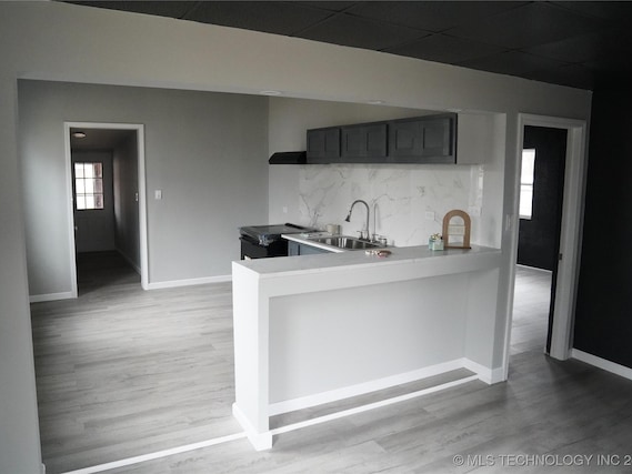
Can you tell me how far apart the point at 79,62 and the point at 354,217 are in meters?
3.71

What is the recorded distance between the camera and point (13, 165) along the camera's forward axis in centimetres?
212

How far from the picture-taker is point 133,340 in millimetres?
4674

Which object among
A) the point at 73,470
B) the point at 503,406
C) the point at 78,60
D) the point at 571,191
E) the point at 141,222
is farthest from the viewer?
the point at 141,222

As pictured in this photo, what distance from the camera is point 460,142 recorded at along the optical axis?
149 inches

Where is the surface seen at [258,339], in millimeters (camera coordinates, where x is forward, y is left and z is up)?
(2919, 336, -593)

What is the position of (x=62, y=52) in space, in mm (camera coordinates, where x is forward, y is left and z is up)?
(2140, 1091, 794)

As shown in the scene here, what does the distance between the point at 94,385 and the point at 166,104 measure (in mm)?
3777

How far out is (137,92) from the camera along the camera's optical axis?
20.1ft

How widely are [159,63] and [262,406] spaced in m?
1.99

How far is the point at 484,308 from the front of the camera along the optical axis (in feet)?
13.1

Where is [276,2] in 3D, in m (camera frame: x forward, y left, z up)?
(2.13, 0.17, 0.99)

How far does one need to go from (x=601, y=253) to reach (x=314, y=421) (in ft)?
9.09

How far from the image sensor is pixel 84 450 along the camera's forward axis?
2.90 metres

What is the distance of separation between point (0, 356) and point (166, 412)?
1.40 metres

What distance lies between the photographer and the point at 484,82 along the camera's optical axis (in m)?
3.52

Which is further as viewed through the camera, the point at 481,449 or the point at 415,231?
the point at 415,231

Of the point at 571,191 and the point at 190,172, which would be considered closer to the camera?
the point at 571,191

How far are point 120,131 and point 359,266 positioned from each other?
5.75 metres

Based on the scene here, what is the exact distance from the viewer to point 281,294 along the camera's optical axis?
9.74 feet

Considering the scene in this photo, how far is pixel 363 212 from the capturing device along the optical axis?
542 cm

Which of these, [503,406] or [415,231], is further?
[415,231]

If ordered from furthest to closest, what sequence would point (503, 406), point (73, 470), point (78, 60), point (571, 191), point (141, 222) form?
1. point (141, 222)
2. point (571, 191)
3. point (503, 406)
4. point (73, 470)
5. point (78, 60)
